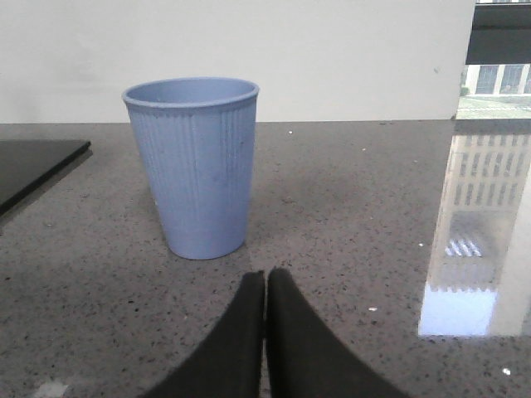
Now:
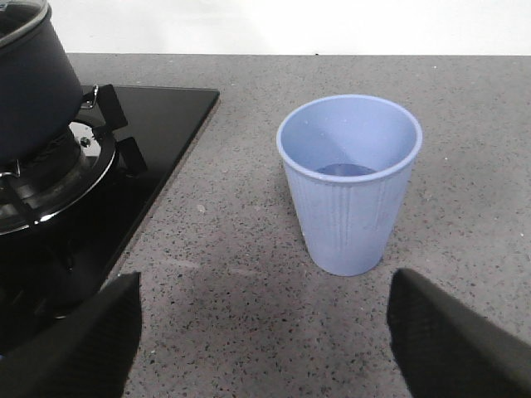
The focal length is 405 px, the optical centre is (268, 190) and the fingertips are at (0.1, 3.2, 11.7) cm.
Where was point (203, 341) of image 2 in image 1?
[23, 331]
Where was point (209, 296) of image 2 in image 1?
[40, 292]
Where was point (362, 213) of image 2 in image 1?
[208, 156]
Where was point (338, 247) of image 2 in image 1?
[191, 211]
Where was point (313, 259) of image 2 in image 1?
[171, 248]
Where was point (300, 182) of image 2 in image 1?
[144, 123]
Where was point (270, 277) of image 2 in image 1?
[121, 269]
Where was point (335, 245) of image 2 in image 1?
[188, 207]
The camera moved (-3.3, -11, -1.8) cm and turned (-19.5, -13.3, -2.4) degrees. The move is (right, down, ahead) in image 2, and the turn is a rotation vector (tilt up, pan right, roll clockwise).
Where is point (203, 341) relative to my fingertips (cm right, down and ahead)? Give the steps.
Match in image 1: (23, 331)
Lens distortion: small
With the camera's turn undone = (23, 331) rotated by (19.5, 13.3, 2.4) degrees = (144, 174)
Parallax in y = 174 − 341 = -167 px
Pixels from centre = 174 − 190 = -16 px
Depth = (focal length × move down − pixels from centre × move ahead) / parallax = (405 × (-11) − (-16) × (-1.8)) / (-167) = (-4455 − 28.8) / (-167) = -4483.8 / (-167) = 26.8 cm
Right of the camera = (x − centre x) × depth / focal length = (203 − 268) × 26.8 / 405 = -4.3 cm
Down from the camera = (y − centre y) × depth / focal length = (341 − 190) × 26.8 / 405 = 10.0 cm
From the fingertips = (right, down, depth) − fingertips = (-4.3, 10.0, 26.8) − (0.1, 3.2, 11.7) = (-4.4, 6.8, 15.1) cm
Between the fingers? no
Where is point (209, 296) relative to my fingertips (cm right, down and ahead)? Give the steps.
Match in image 1: (40, 292)
Lens distortion: small
With the camera's turn undone = (40, 292) rotated by (19.5, 13.3, 2.4) degrees = (154, 142)
Parallax in y = 142 − 296 = -154 px
Pixels from centre = 142 − 190 = -48 px
Depth = (focal length × move down − pixels from centre × move ahead) / parallax = (405 × (-11) − (-48) × (-1.8)) / (-154) = (-4455 − 86.4) / (-154) = -4541.4 / (-154) = 29.5 cm
Right of the camera = (x − centre x) × depth / focal length = (209 − 268) × 29.5 / 405 = -4.3 cm
Down from the camera = (y − centre y) × depth / focal length = (296 − 190) × 29.5 / 405 = 7.7 cm
From the fingertips = (right, down, depth) − fingertips = (-4.3, 7.7, 29.5) − (0.1, 3.2, 11.7) = (-4.4, 4.5, 17.8) cm
Between the fingers? no
